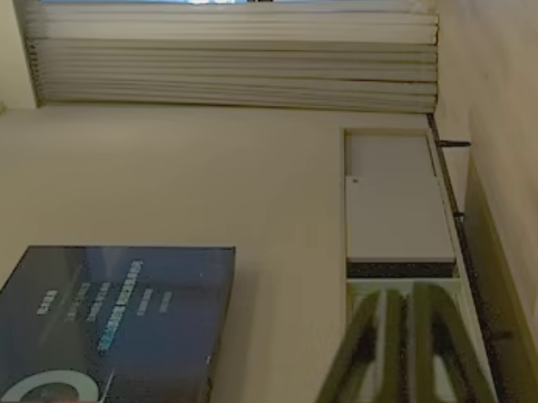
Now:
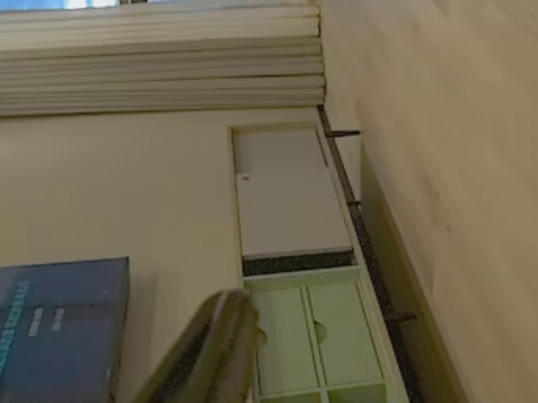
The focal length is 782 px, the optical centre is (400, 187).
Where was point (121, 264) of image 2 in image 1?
[226, 254]
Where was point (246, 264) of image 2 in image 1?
[350, 266]
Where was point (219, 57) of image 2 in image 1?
[335, 58]
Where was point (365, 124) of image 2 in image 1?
[476, 136]
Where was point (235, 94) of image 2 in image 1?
[347, 96]
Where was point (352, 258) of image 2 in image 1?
[454, 270]
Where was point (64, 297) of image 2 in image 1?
[172, 280]
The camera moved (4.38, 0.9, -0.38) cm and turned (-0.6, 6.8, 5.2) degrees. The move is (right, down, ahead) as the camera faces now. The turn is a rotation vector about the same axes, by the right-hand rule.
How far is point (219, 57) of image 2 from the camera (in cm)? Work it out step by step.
Match in image 1: (335, 58)
Lens distortion: small
Without the rotation = (335, 58) rotated by (0.6, -6.8, -5.2) degrees = (228, 58)
Parallax in x = 228 - 219 = 9 px, too small to triangulate
Depth ≈ 401.2 cm
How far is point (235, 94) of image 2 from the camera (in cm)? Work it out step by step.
Match in image 1: (347, 96)
Lens distortion: small
Without the rotation = (347, 96) rotated by (0.6, -6.8, -5.2) degrees = (244, 96)
Parallax in x = 244 - 235 = 9 px, too small to triangulate
Depth ≈ 410.2 cm
